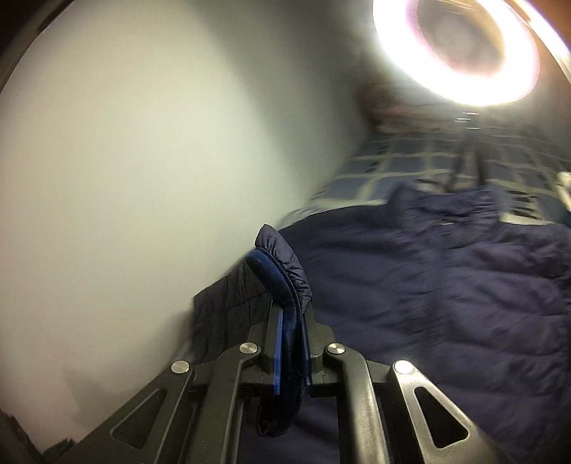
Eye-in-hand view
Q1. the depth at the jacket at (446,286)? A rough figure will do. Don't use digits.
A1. Two hundred nineteen millimetres.

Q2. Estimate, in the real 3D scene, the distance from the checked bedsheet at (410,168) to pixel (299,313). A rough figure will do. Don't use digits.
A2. Five hundred seventy-nine millimetres.

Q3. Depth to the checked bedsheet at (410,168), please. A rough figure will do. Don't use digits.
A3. Five hundred nine millimetres.

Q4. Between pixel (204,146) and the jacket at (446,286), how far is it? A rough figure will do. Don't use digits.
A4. Four hundred forty-five millimetres.

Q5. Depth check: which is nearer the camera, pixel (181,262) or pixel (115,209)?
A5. Pixel (115,209).

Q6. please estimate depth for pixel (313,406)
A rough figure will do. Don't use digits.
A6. One hundred eighty-seven millimetres.

